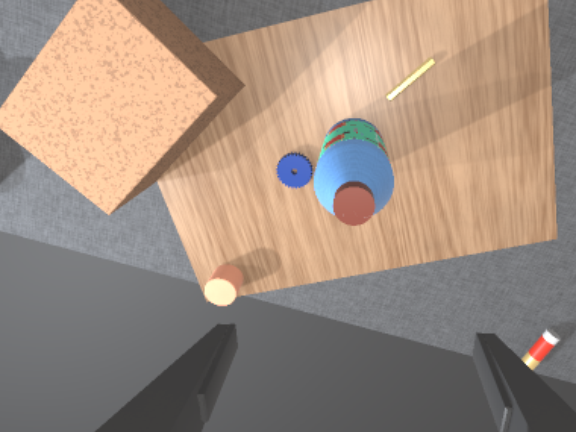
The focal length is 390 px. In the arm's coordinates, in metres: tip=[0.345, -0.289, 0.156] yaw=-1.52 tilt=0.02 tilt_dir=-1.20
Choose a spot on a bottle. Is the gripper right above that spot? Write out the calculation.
Bottle: pixel (353, 172)
Going straight down, the gripper lands at: (353, 190)
Gap right in the image ≈ 0.000 m
Gap up in the image ≈ 0.006 m
Image right, in the arm's axes = (cos(yaw), sin(yaw)) = (cos(-1.52), sin(-1.52)) = (0.051, -0.999)
Image up, in the arm's axes = (-sin(yaw), cos(yaw)) = (0.999, 0.051)
Move = gap right × image right + gap up × image up = 0.000 × (0.051, -0.999) + 0.006 × (0.999, 0.051) = (0.006, 0.000) m
Goal = tip + move = (0.345, -0.289) + (0.006, 0.000) = (0.351, -0.289) m
Length of the move = √(0.006² + 0.000²) = 0.006 m
Lined up (within 0.02 m)? 0.006 < 0.02, so yes
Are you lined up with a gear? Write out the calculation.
Gear: pixel (299, 165)
Going straight down, the gripper lands at: (353, 190)
Gap right in the image ≈ -0.059 m
Gap up in the image ≈ -0.030 m (measured in the arm's xy plane; from this camera angle, the point appears above the landing spot)
Image right, in the arm's axes = (cos(yaw), sin(yaw)) = (cos(-1.52), sin(-1.52)) = (0.051, -0.999)
Image up, in the arm's axes = (-sin(yaw), cos(yaw)) = (0.999, 0.051)
Move = gap right × image right + gap up × image up = -0.059 × (0.051, -0.999) + (-0.030) × (0.999, 0.051) = (-0.033, 0.057) m
Goal = tip + move = (0.345, -0.289) + (-0.033, 0.057) = (0.312, -0.232) m
Length of the move = √((-0.033)² + 0.057²) = 0.066 m
Lined up (within 0.02 m)? 0.066 ≥ 0.02, so no
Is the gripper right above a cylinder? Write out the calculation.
Cylinder: pixel (223, 285)
Going straight down, the gripper lands at: (353, 190)
Gap right in the image ≈ -0.150 m
Gap up in the image ≈ -0.172 m
Image right, in the arm's axes = (cos(yaw), sin(yaw)) = (cos(-1.52), sin(-1.52)) = (0.051, -0.999)
Image up, in the arm's axes = (-sin(yaw), cos(yaw)) = (0.999, 0.051)
Move = gap right × image right + gap up × image up = -0.150 × (0.051, -0.999) + (-0.172) × (0.999, 0.051) = (-0.179, 0.141) m
Goal = tip + move = (0.345, -0.289) + (-0.179, 0.141) = (0.166, -0.148) m
Length of the move = √((-0.179)² + 0.141²) = 0.228 m
Lined up (within 0.02 m)? 0.228 ≥ 0.02, so no
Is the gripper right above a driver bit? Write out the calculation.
Driver bit: pixel (410, 79)
Going straight down, the gripper lands at: (353, 190)
Gap right in the image ≈ 0.056 m
Gap up in the image ≈ 0.063 m
Image right, in the arm's axes = (cos(yaw), sin(yaw)) = (cos(-1.52), sin(-1.52)) = (0.051, -0.999)
Image up, in the arm's axes = (-sin(yaw), cos(yaw)) = (0.999, 0.051)
Move = gap right × image right + gap up × image up = 0.056 × (0.051, -0.999) + 0.063 × (0.999, 0.051) = (0.066, -0.053) m
Goal = tip + move = (0.345, -0.289) + (0.066, -0.053) = (0.411, -0.342) m
Length of the move = √(0.066² + (-0.053)²) = 0.085 m
Lined up (within 0.02 m)? 0.085 ≥ 0.02, so no
